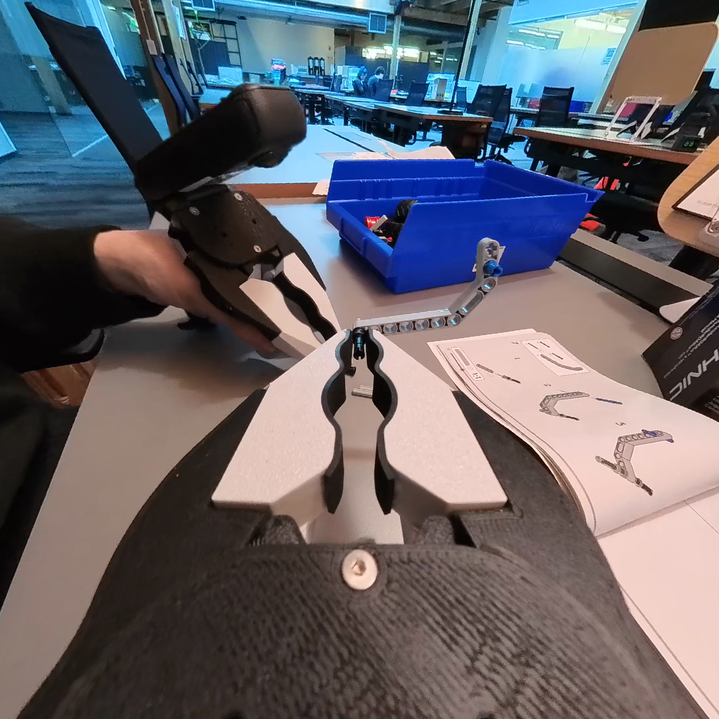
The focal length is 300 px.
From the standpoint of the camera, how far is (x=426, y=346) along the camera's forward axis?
0.292m

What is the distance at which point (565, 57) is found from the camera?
4840 millimetres

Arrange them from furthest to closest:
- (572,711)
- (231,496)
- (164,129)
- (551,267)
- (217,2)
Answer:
1. (217,2)
2. (164,129)
3. (551,267)
4. (231,496)
5. (572,711)

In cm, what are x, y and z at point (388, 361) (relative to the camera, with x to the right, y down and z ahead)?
(1.0, 0.1, 10.8)

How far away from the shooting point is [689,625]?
5.60 inches

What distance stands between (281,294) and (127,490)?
152mm

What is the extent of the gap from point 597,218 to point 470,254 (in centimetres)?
225.5

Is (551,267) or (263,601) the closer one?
(263,601)

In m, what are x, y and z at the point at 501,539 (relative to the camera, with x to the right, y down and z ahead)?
(0.027, 0.034, 0.058)

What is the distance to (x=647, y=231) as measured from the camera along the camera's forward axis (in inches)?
89.07

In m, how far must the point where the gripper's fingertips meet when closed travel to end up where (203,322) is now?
0.203

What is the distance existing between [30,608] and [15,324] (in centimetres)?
20.3

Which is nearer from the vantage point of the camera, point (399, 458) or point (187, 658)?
point (187, 658)

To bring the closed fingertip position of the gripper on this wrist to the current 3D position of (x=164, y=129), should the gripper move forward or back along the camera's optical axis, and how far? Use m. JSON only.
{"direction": "forward", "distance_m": 3.682}

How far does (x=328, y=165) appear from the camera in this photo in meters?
0.767

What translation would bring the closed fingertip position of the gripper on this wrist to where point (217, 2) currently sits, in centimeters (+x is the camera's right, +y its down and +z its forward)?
(-225.9, -566.6, 464.1)

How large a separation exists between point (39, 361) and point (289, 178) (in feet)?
1.846

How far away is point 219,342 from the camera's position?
0.906ft

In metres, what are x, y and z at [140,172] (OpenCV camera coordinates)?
(-0.135, -0.115, 0.186)

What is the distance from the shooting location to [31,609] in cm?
13.3

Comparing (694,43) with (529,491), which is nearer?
(529,491)

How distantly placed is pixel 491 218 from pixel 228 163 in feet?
0.907

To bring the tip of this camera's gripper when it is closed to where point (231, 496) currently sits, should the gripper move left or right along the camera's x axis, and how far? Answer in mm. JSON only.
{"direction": "left", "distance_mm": 27}

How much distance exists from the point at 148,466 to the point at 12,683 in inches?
3.58

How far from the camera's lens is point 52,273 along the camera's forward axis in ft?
0.719

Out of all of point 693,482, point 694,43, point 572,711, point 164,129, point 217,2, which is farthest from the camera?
point 217,2

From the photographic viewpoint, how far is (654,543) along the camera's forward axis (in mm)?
168
